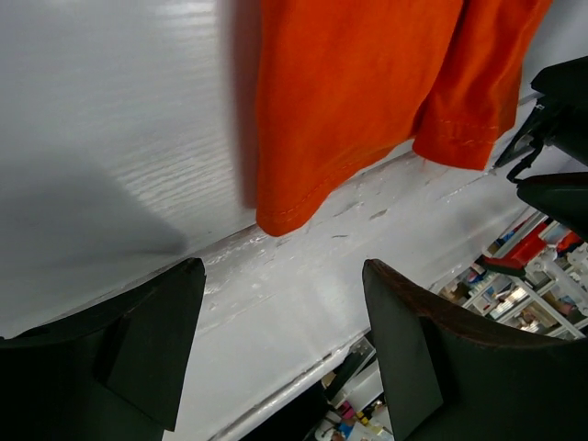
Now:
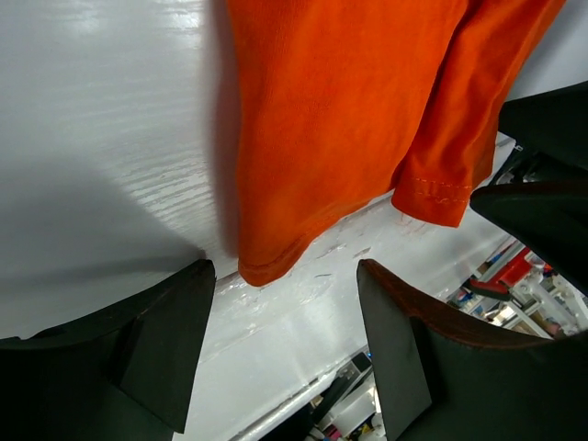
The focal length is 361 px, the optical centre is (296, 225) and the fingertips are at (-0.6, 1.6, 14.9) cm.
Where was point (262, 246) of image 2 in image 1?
[281, 192]
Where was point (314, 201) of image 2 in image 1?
[334, 143]
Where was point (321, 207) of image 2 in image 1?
[341, 150]
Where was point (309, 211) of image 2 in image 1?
[328, 154]
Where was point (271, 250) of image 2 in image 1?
[291, 196]
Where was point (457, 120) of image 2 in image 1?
[483, 54]
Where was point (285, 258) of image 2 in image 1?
[304, 206]
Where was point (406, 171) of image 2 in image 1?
[428, 113]
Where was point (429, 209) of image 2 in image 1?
[453, 153]
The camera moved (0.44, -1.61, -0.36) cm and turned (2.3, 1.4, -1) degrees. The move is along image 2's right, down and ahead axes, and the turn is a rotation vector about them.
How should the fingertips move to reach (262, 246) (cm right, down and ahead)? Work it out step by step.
In image 1: (281, 192)
Lens distortion: small
With the camera's turn undone = (281, 192) rotated by (-2.3, -1.4, 1) degrees = (273, 206)
Parallax in y = 206 − 246 = -40 px
Pixels from centre = 206 − 225 = -19 px
Depth = (focal length × move down − pixels from centre × move ahead) ÷ parallax = (361 × (-1.61) − (-19) × (-0.36)) ÷ (-40) = (-581.21 − 6.84) ÷ (-40) = -588.05 ÷ (-40) = 14.7 cm
Right of the camera = (x − centre x) × depth ÷ focal length = (262 − 296) × 14.7 ÷ 361 = -1.4 cm
Down from the camera = (y − centre y) × depth ÷ focal length = (246 − 225) × 14.7 ÷ 361 = 0.9 cm
Offset = (right, down, depth) − fingertips = (-1.4, 0.9, 14.7) − (-0.6, 1.6, 14.9) = (-0.8, -0.7, -0.2) cm
Between the fingers? yes
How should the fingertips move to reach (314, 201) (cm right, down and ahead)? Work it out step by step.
In image 1: (334, 143)
Lens distortion: small
With the camera's turn undone = (334, 143) rotated by (-2.3, -1.4, 1) degrees = (326, 159)
Parallax in y = 159 − 201 = -42 px
Pixels from centre = 159 − 225 = -66 px
Depth = (focal length × move down − pixels from centre × move ahead) ÷ parallax = (361 × (-1.61) − (-66) × (-0.36)) ÷ (-42) = (-581.21 − 23.76) ÷ (-42) = -604.97 ÷ (-42) = 14.4 cm
Right of the camera = (x − centre x) × depth ÷ focal length = (314 − 296) × 14.4 ÷ 361 = 0.7 cm
Down from the camera = (y − centre y) × depth ÷ focal length = (201 − 225) × 14.4 ÷ 361 = -1.0 cm
Offset = (right, down, depth) − fingertips = (0.7, -1.0, 14.4) − (-0.6, 1.6, 14.9) = (1.3, -2.6, -0.5) cm
Between the fingers? no
